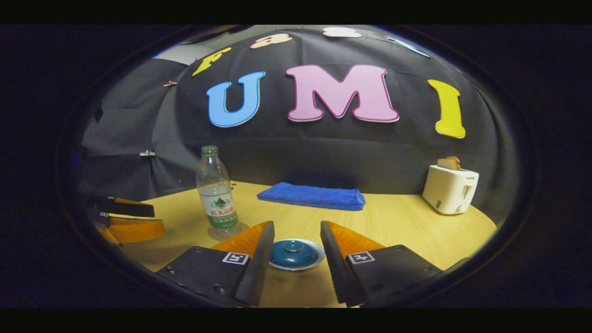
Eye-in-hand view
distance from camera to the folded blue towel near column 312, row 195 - 46.4 centimetres
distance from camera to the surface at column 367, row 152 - 43.8 centimetres
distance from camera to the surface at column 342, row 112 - 42.1 centimetres
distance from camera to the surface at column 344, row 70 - 38.3 centimetres
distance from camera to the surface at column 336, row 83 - 40.3 centimetres
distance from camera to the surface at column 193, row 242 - 20.5 centimetres
